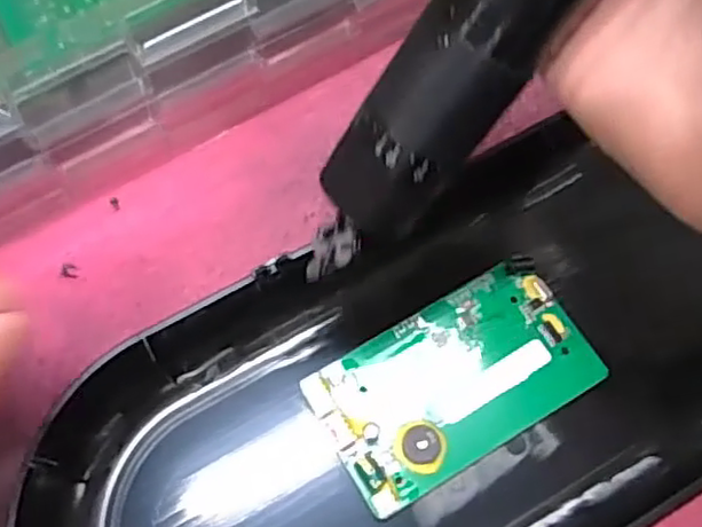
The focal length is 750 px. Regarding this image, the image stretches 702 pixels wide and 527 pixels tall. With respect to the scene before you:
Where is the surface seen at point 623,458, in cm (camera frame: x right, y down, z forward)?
(10.4, 7.4, 28.8)

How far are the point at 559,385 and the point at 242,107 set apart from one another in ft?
0.609

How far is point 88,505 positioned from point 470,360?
0.507 ft

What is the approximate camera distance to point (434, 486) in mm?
280

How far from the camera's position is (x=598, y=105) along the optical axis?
8.21 inches

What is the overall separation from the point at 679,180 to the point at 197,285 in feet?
0.635

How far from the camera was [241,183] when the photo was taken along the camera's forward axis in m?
0.336

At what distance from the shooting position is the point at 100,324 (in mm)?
308

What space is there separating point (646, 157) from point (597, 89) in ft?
0.075

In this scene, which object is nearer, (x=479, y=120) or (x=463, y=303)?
(x=479, y=120)

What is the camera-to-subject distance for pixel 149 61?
0.948ft

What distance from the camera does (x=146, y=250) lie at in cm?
32.3

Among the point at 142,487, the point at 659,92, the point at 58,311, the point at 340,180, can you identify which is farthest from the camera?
the point at 58,311

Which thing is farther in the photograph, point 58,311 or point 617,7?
point 58,311

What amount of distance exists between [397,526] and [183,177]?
175 millimetres

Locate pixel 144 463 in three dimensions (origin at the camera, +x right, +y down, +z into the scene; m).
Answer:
(-0.078, 0.076, 0.281)

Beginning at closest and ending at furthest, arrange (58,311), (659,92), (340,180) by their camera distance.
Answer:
(659,92)
(340,180)
(58,311)

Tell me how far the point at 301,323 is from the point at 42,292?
11.0cm

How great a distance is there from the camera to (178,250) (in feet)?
1.062

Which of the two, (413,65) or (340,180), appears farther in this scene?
(340,180)

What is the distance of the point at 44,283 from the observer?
12.25 inches

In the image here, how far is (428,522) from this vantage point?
0.278 metres

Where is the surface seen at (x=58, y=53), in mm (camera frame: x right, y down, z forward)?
(-116, -83, 294)
